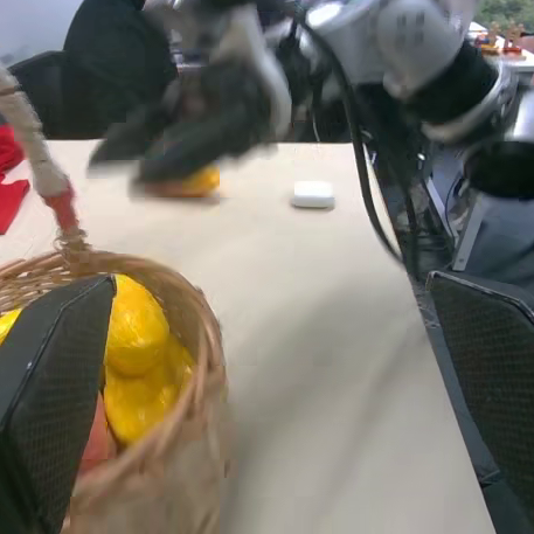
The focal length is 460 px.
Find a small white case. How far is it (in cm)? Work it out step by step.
Location: (314, 192)
Endpoints: (293, 195), (333, 195)
Apparent size = 333 - 293 = 40 px
Actual size ~ 5.0 cm
Distance = focal length * actual size / apparent size = 460 * 5.0 / 40 = 57.5 cm
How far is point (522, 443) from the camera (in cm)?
7.2
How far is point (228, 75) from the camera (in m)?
0.243
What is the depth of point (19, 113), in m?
0.239
